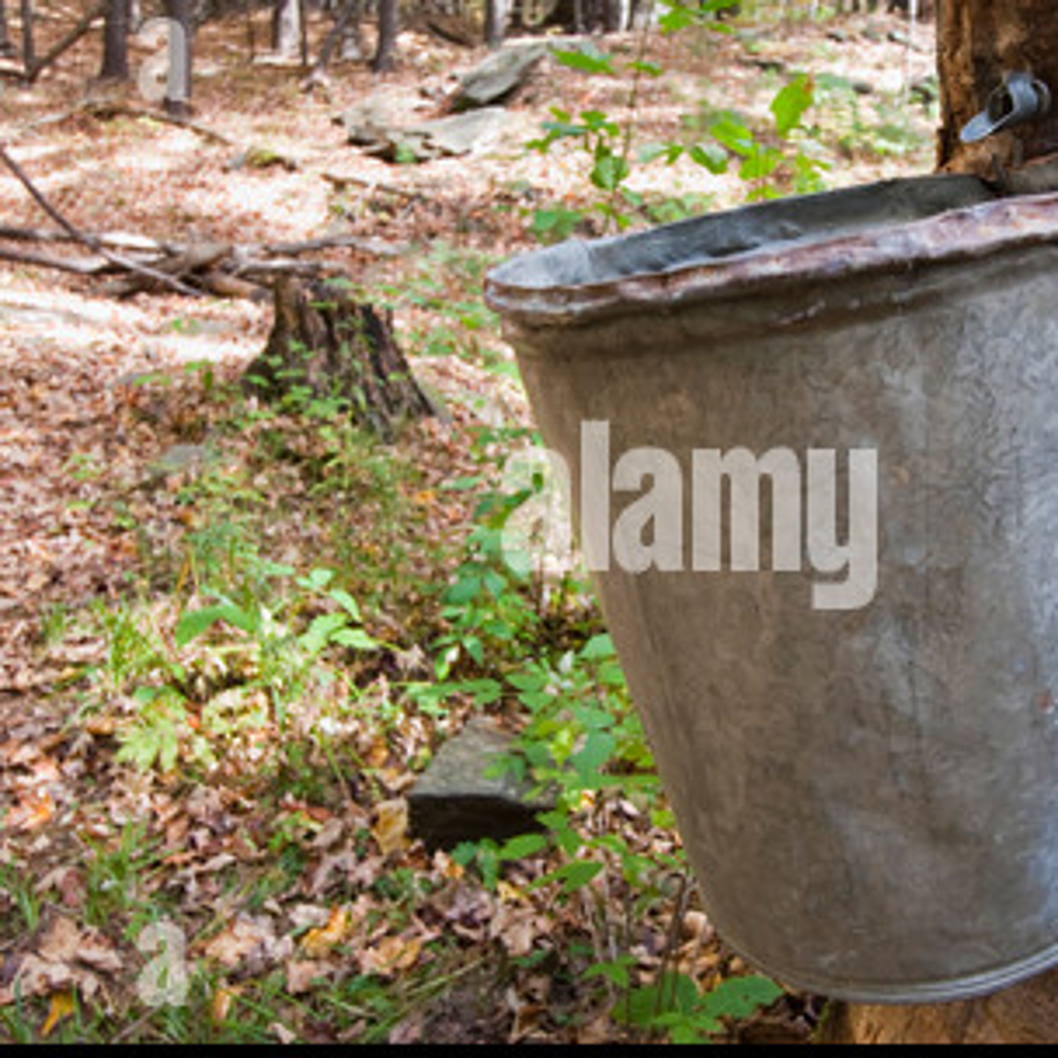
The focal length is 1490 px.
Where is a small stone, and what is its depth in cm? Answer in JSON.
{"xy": [475, 791], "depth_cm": 190.6}
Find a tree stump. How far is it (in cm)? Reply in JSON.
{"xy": [339, 356], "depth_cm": 310.1}
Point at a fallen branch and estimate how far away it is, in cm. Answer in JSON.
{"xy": [40, 196], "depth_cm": 433.2}
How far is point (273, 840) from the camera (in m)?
1.934
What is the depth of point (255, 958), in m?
1.790
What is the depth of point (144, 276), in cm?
447.6
